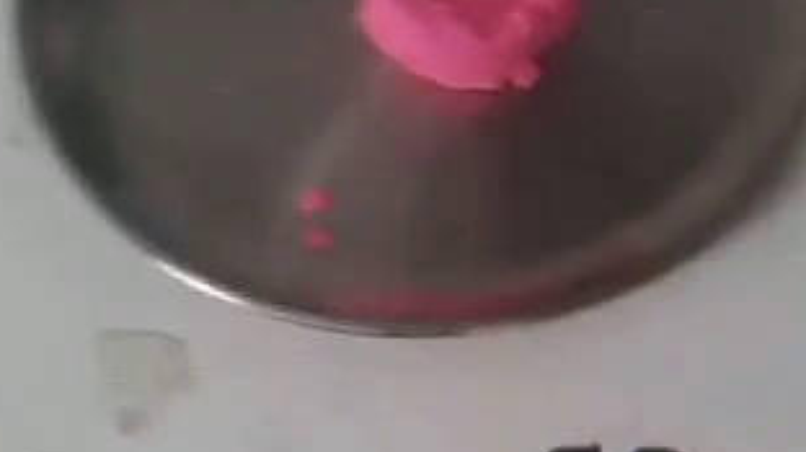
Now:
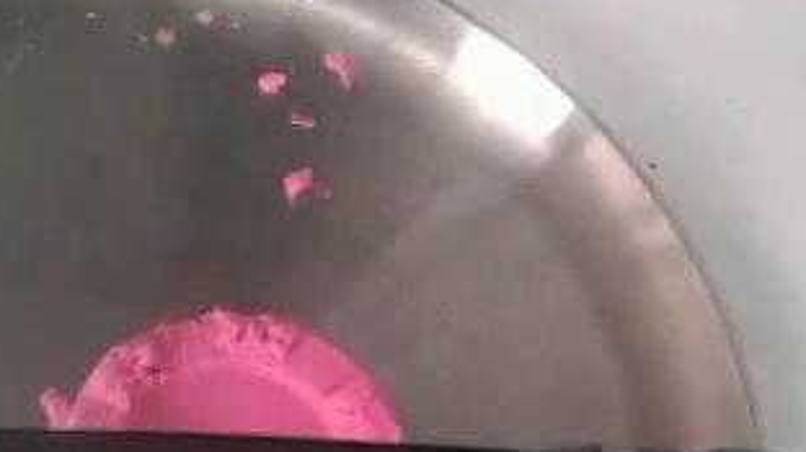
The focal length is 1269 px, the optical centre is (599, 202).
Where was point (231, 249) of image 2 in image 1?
out of view
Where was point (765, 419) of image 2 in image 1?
out of view
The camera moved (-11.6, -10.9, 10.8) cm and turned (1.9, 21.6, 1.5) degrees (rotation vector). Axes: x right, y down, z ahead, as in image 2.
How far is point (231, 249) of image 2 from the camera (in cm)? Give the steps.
Match in image 1: out of view, so can't triangulate
Depth by eye: about 29.0 cm
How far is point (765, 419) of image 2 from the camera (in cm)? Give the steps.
Match in image 1: out of view, so can't triangulate
Depth by eye: about 32.6 cm
